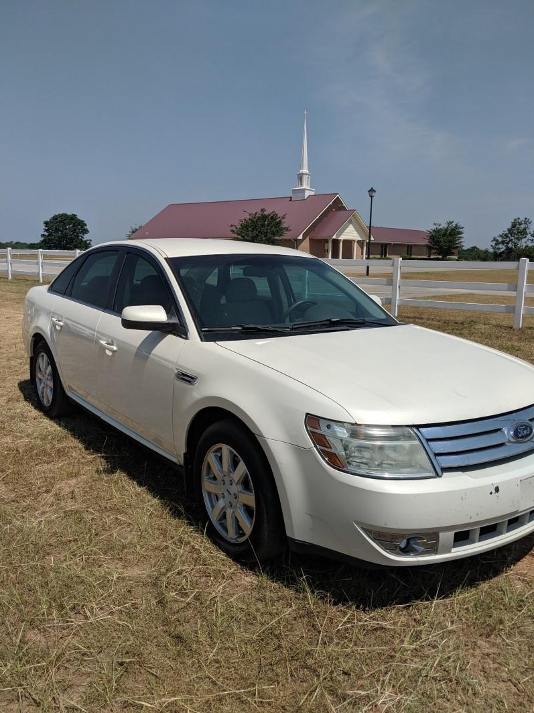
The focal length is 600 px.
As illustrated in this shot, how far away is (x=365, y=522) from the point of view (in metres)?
2.43

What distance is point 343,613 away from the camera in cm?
267

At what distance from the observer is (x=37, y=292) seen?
5609 mm

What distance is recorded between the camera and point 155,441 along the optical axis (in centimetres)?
363

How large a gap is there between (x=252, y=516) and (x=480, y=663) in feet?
3.72

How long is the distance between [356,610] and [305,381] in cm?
105

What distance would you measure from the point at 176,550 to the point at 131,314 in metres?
1.31

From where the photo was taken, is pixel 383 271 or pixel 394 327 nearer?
pixel 394 327

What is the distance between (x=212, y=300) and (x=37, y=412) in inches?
110

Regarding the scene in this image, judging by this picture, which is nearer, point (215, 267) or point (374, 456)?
point (374, 456)

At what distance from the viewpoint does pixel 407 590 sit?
9.35 feet

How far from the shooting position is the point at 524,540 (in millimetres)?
3371

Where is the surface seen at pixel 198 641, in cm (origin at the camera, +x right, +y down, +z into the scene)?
(-28, 117, 247)

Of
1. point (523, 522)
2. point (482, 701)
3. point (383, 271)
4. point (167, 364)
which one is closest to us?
point (482, 701)

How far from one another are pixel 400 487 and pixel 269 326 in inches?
56.9

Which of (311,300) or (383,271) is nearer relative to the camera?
(311,300)

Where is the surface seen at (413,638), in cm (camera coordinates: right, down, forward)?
(61, 118, 251)

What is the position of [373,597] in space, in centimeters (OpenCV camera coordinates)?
(50, 112, 279)

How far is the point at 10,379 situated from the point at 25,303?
4.77 ft

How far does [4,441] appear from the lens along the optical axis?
4809 mm

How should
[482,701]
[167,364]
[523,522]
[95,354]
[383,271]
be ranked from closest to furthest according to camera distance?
[482,701] → [523,522] → [167,364] → [95,354] → [383,271]

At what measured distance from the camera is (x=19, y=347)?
8881mm

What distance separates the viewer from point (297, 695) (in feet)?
7.22
